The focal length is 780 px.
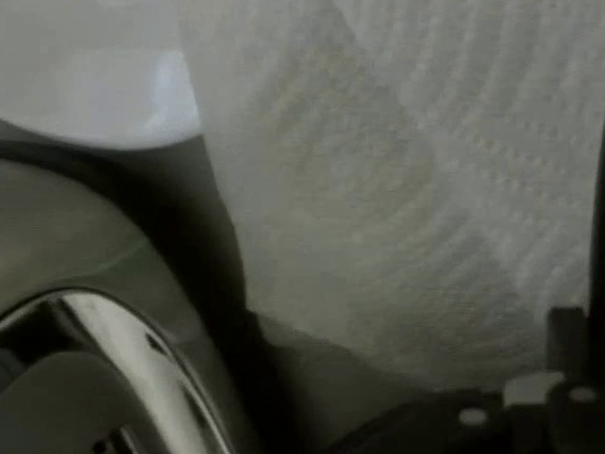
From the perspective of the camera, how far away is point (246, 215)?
20.1 centimetres

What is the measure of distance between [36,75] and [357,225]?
0.281 ft

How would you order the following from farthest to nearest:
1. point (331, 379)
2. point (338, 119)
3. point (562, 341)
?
point (331, 379), point (338, 119), point (562, 341)

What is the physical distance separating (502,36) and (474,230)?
4.7cm

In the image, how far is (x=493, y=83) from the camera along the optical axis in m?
0.154

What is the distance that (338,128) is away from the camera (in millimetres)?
174

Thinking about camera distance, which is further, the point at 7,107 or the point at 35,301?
the point at 7,107

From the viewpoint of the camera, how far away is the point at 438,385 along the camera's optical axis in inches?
8.13

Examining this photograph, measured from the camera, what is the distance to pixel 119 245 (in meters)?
0.201

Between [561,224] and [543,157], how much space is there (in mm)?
16

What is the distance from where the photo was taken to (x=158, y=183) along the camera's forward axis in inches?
8.51

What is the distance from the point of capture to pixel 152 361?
0.203 m

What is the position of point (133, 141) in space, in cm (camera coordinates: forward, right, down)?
(20.3, -4.0, -2.0)

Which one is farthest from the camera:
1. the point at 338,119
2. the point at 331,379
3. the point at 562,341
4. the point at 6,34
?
the point at 331,379

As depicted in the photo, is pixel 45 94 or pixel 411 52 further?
pixel 45 94

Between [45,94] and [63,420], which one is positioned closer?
[63,420]

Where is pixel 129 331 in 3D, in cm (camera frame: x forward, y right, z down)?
(19.8, -4.0, 2.5)

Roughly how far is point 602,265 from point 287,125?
75 mm

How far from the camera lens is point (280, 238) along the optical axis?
0.202 metres

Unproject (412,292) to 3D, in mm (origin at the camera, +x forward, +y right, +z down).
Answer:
(194, 28, 16)

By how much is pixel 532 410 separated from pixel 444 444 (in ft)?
0.080

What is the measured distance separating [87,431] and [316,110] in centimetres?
9.2

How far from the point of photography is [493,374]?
0.640ft
